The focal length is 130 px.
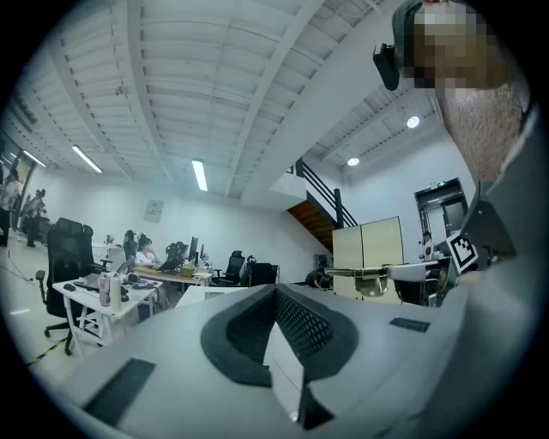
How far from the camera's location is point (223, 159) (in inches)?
108.63

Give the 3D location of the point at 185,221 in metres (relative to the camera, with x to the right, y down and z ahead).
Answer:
(-2.764, 0.104, 3.512)

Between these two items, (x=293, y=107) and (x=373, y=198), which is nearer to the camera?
(x=293, y=107)

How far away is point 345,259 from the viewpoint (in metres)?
3.46

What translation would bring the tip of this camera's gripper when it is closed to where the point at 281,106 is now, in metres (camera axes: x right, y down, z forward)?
(0.080, -1.705, 1.454)

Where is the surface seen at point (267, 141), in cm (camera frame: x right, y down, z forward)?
(-16.6, -148.0, 228.9)

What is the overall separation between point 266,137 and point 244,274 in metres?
2.77

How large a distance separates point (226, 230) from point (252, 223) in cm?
97.5

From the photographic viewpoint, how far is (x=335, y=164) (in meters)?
7.73

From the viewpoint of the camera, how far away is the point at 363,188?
662.8 cm

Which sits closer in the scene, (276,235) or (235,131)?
(235,131)

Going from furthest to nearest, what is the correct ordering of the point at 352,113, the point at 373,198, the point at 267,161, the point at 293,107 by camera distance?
the point at 373,198, the point at 352,113, the point at 267,161, the point at 293,107

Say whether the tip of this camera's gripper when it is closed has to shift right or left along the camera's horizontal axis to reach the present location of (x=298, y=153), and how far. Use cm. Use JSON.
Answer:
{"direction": "right", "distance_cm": 34.9}

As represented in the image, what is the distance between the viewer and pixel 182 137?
200.5cm

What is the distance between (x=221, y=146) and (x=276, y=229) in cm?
346.7

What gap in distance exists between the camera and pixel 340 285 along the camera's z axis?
3.42 meters

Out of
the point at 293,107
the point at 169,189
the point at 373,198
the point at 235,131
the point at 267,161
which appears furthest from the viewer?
the point at 373,198

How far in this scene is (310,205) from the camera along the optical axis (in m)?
4.53

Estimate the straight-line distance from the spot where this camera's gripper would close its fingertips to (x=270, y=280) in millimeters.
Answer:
4242

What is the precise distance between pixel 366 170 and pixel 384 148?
63.88 inches

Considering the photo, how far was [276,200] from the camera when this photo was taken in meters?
3.92

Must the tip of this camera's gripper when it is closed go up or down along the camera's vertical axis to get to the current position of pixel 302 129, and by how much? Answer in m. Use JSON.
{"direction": "up", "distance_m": 1.295}

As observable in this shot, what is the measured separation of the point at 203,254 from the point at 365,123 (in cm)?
809.1

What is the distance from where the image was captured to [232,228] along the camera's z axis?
4223mm

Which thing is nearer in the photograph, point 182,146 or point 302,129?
point 302,129

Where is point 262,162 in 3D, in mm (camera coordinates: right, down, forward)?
(-304, -1237, 2722)

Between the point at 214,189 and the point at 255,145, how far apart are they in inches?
99.16
